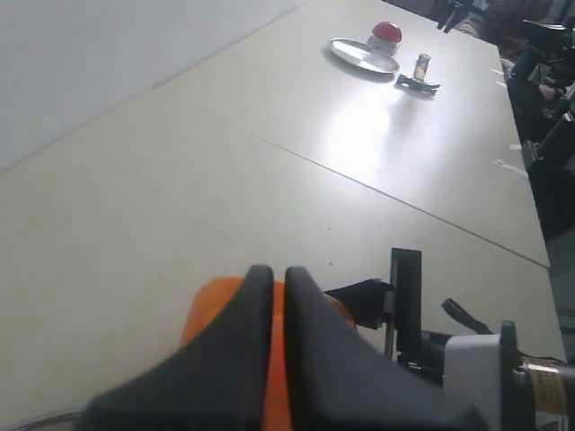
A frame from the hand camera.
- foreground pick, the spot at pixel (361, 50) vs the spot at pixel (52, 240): spot at pixel (52, 240)
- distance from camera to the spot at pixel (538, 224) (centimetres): 71.4
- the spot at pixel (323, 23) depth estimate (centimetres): 119.8
